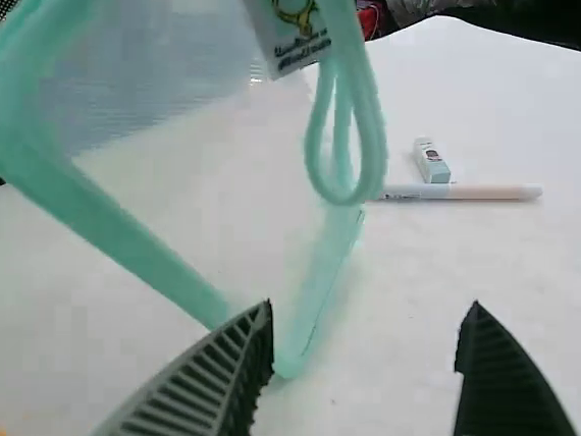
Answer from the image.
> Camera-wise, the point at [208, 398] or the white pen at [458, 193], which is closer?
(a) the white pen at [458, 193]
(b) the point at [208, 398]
b
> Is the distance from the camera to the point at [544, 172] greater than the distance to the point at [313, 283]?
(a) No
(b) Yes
b
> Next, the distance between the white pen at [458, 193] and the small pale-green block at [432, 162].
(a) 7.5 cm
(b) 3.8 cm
b
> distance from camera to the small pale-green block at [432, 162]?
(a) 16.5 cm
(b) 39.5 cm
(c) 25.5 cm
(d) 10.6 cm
b
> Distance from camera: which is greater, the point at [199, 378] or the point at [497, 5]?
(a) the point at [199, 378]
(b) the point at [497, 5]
b
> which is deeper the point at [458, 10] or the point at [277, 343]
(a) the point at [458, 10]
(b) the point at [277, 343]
a
